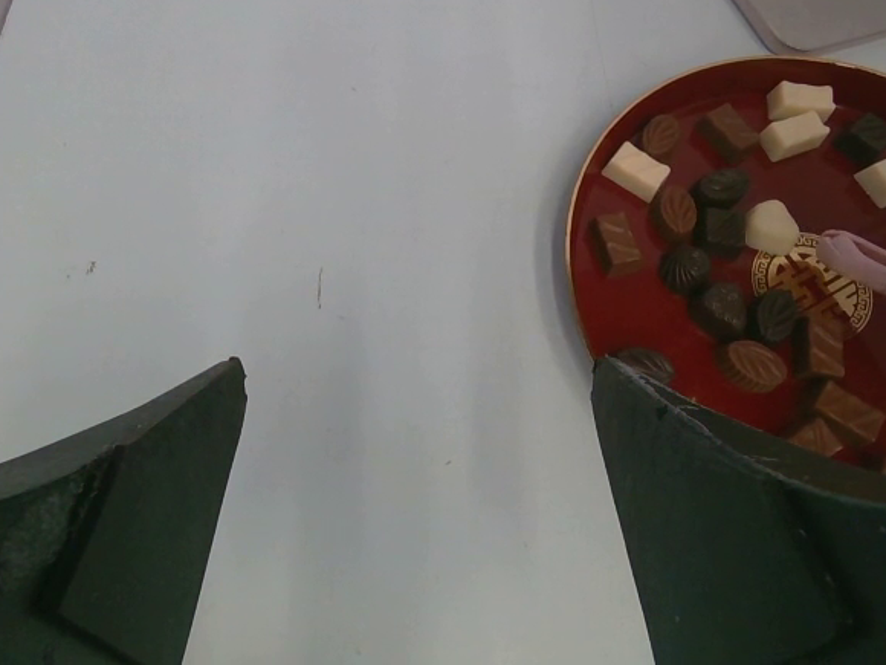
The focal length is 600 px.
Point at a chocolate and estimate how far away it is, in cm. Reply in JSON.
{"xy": [685, 266], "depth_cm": 34.0}
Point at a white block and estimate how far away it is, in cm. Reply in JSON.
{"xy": [640, 175], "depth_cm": 36.1}
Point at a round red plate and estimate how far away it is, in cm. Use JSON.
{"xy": [627, 312], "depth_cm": 34.2}
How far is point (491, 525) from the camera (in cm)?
30.7
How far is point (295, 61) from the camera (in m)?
0.41
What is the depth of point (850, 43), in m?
0.42
